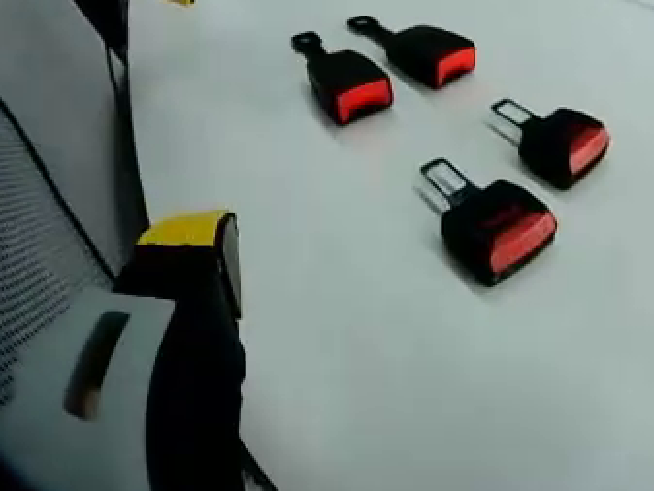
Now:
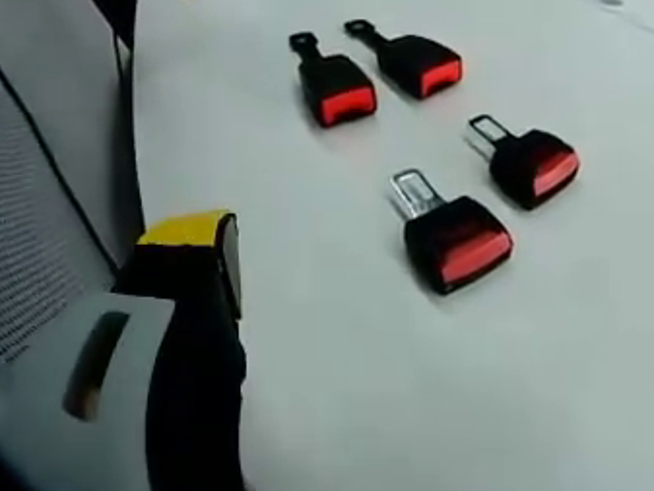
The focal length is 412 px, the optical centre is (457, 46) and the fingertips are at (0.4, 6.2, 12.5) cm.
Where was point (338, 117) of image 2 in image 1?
[354, 113]
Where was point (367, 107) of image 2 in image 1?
[383, 100]
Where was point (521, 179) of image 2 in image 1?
[553, 159]
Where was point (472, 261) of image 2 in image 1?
[519, 246]
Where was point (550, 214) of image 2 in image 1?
[587, 191]
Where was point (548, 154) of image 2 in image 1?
[578, 131]
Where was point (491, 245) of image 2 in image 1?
[537, 228]
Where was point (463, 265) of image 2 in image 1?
[510, 251]
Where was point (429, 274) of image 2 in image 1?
[473, 264]
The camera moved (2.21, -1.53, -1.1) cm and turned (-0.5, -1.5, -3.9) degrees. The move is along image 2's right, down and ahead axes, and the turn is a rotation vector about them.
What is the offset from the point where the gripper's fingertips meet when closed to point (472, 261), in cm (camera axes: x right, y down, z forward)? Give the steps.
Match in image 1: (519, 246)
Lens distortion: noticeable, but triangulation still works here
Corrected for the turn = (519, 246) rotated by (0.5, 1.5, 3.9) degrees = (516, 246)
Disparity in x = 516 - 472 = 44 px
Pixels from centre = 516 - 457 = 59 px
Depth = (focal length * move right - pixels from centre * move ahead) / disparity = (412 * 2.21 - 59 * (-1.1)) / 44 = (910.52 - (-64.9)) / 44 = 975.42 / 44 = 22.2 cm
Right of the camera: about 0.9 cm
Down from the camera: about 12.8 cm
Offset = (right, down, depth) - fingertips = (0.9, 12.8, 22.2) - (0.4, 6.2, 12.5) = (0.5, 6.6, 9.7) cm
Would closing now pinch that exact spot? no
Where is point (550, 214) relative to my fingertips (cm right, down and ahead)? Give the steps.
Match in image 1: (587, 191)
Lens distortion: too large to triangulate
Depth: about 27.0 cm
Right of the camera: about 6.6 cm
Down from the camera: about 12.0 cm
Offset = (right, down, depth) - fingertips = (6.6, 12.0, 27.0) - (0.4, 6.2, 12.5) = (6.2, 5.8, 14.5) cm
Would closing now pinch that exact spot? no
